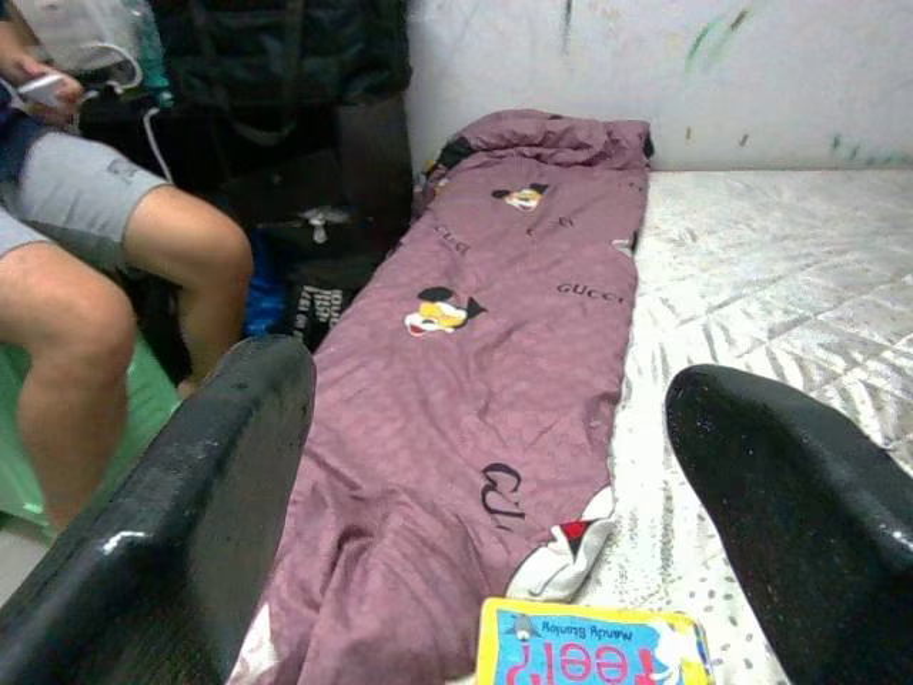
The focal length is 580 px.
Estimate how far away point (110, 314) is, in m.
0.727
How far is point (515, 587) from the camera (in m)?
0.461
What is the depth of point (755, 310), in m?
0.811
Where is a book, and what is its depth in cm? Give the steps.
Location: (594, 651)
Endpoints: (478, 641), (705, 641)
Apparent size = 705 − 478 = 227 px
True size ≈ 16.8 cm
Distance from the camera = focal length × true size / apparent size = 580 × 16.8 / 227 = 42.9 cm
